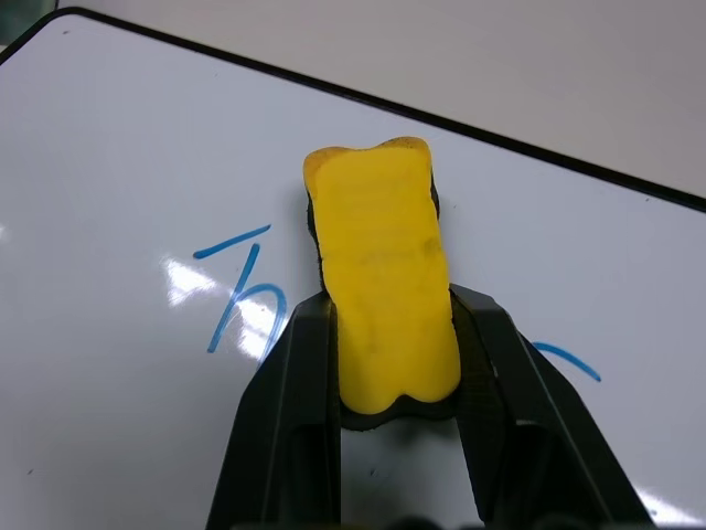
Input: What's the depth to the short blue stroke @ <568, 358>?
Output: Roughly 0.106 meters
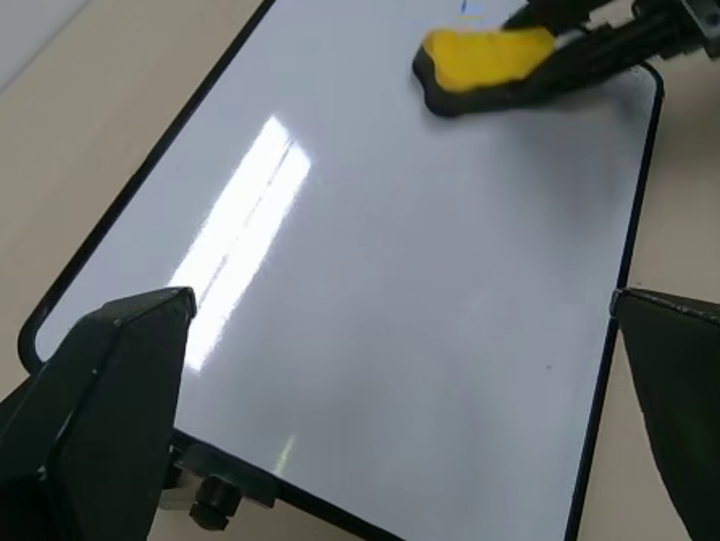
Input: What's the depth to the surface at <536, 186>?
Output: Roughly 0.260 meters
